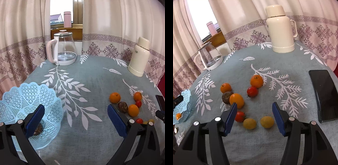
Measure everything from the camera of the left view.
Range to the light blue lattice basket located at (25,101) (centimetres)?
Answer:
20.9
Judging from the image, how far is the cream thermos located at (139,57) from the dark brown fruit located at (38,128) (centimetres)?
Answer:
56.0
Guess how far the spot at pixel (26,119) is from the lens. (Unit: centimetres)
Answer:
6.3
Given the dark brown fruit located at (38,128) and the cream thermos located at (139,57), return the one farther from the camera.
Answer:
cream thermos
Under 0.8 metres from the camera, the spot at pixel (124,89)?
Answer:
yes
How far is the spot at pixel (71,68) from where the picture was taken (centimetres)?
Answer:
41.9
